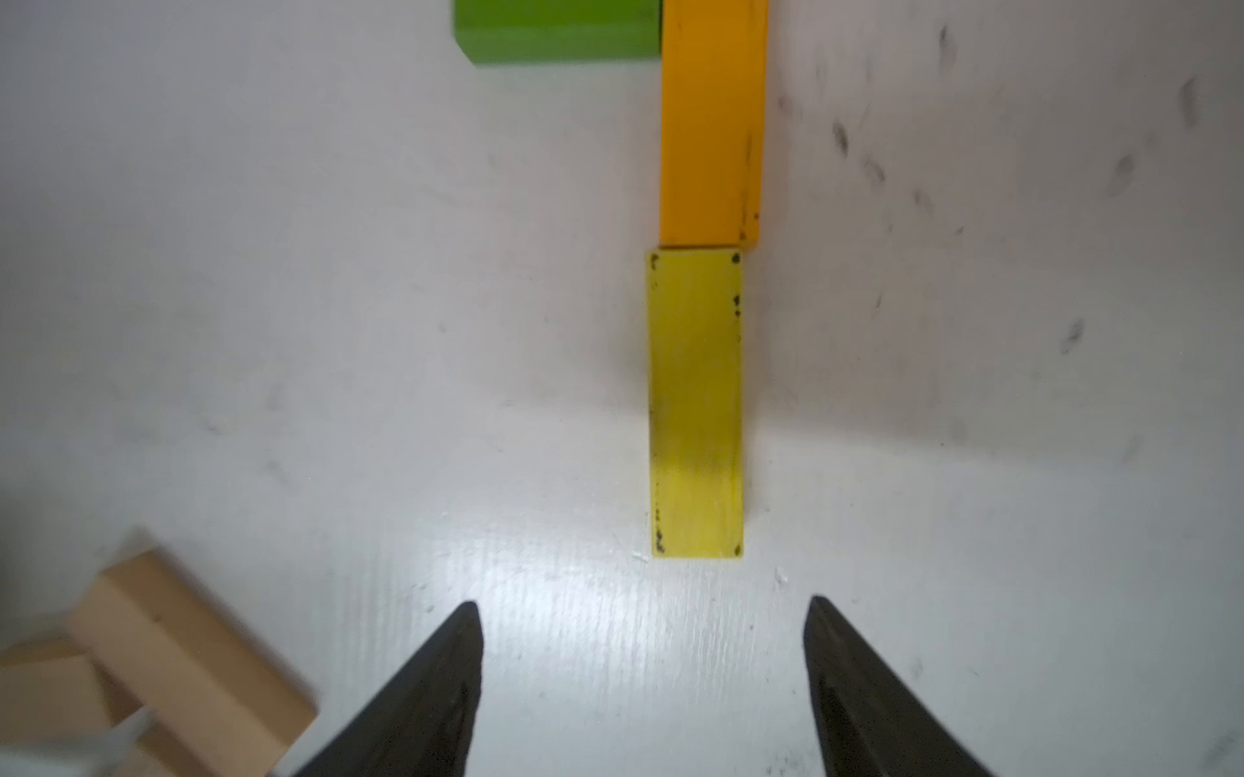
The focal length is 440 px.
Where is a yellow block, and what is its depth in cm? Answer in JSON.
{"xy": [693, 279], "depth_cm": 11.8}
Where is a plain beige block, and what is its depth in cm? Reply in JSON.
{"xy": [144, 624], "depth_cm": 15.2}
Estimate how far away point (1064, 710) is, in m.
0.14
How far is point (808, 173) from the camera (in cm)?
13.3
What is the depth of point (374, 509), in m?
0.15
